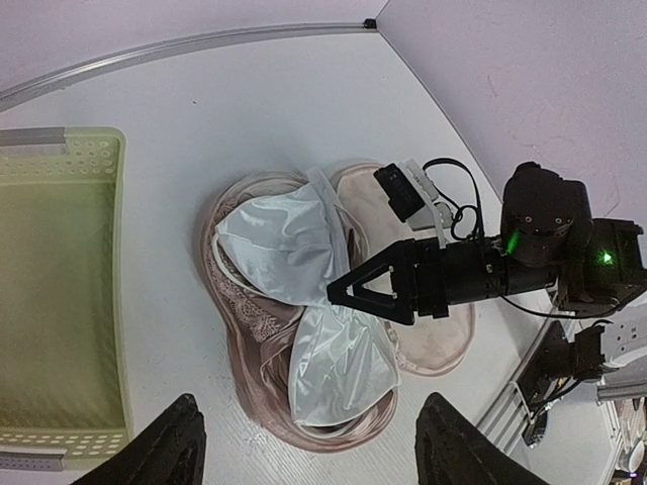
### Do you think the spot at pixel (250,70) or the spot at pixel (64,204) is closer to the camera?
The nearer one is the spot at pixel (64,204).

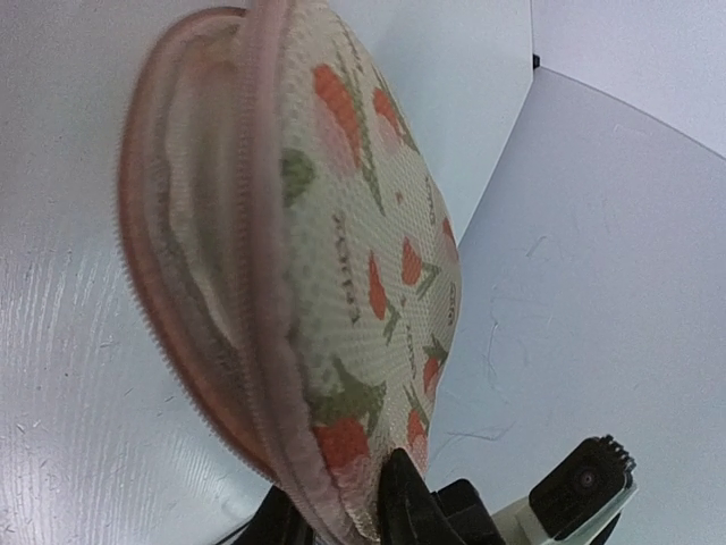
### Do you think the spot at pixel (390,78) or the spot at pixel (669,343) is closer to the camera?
The nearer one is the spot at pixel (390,78).

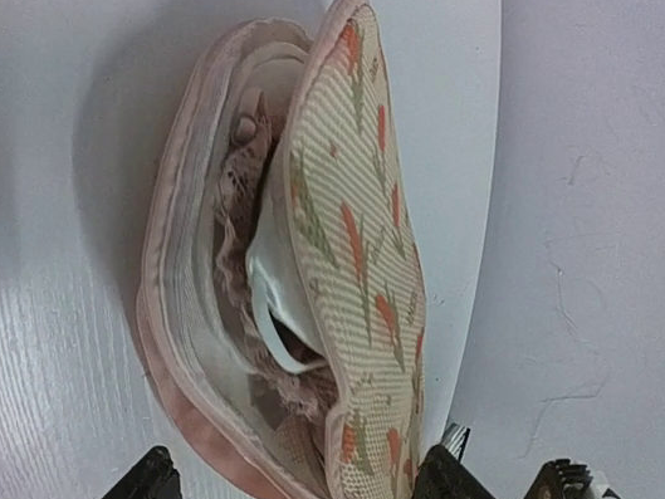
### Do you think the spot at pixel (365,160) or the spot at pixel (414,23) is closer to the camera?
The nearer one is the spot at pixel (365,160).

